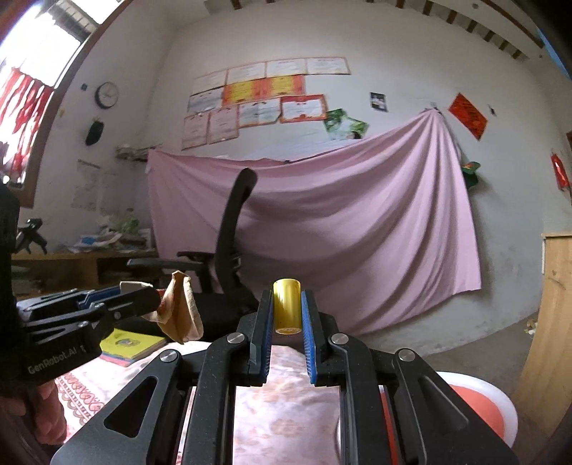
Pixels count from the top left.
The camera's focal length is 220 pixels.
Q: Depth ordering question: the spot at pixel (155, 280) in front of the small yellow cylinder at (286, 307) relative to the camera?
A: No.
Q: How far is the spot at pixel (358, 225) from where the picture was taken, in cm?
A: 102.8 cm or so.
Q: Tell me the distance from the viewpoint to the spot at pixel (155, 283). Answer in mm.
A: 1062 mm or so.
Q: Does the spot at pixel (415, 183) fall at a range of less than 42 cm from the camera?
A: No.
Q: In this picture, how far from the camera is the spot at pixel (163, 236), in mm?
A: I'd say 1091 mm.
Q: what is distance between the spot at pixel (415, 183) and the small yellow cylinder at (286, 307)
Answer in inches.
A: That's roughly 46.9 in.
